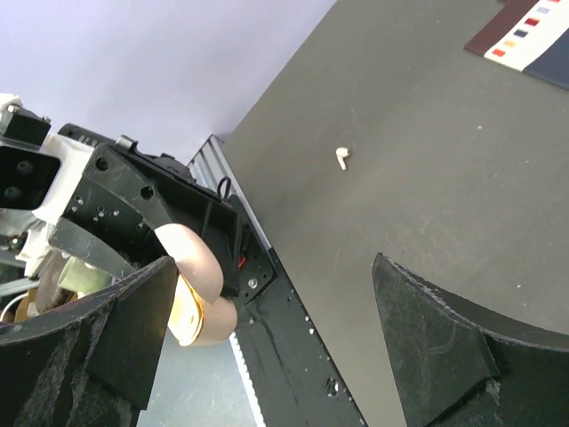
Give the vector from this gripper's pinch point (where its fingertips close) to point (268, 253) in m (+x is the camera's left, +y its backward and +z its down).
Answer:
(0.019, -0.364, 0.035)

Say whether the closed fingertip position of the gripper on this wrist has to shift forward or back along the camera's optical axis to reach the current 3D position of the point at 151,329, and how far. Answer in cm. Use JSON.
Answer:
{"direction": "back", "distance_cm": 3.1}

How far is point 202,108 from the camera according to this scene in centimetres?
70.8

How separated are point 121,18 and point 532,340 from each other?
679 millimetres

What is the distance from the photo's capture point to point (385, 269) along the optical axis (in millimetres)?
134

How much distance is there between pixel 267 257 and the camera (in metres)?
0.504

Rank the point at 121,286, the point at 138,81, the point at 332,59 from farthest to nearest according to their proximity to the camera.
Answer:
the point at 138,81 > the point at 332,59 > the point at 121,286

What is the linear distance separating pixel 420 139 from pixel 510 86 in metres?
0.101

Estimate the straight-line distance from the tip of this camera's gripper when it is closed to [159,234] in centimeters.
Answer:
7.5

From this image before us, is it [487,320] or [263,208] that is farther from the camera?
[263,208]

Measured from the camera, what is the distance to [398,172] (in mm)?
414

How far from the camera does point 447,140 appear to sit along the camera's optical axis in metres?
0.385

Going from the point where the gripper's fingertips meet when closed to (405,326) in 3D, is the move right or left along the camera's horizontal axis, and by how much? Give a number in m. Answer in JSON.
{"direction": "right", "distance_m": 0.043}

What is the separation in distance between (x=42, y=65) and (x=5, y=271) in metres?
2.643

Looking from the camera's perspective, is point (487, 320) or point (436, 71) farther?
point (436, 71)

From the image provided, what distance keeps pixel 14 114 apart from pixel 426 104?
403mm

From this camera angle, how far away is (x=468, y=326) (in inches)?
3.07

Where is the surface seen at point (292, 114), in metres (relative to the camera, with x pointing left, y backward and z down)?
(-0.015, -0.594, -0.174)

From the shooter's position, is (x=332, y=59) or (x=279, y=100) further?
(x=279, y=100)

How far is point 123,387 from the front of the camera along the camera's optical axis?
0.317 feet

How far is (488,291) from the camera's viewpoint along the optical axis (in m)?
0.308

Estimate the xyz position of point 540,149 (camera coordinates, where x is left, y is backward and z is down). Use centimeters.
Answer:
(-23.7, -31.9, -6.2)

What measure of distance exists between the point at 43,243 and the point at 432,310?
142.4cm

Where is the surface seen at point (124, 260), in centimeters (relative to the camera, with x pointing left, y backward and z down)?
(9.5, -20.6, 2.6)

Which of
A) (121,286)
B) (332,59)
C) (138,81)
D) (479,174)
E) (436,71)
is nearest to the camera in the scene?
(121,286)

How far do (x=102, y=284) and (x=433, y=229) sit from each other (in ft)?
2.470

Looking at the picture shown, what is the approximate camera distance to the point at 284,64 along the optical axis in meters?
0.709
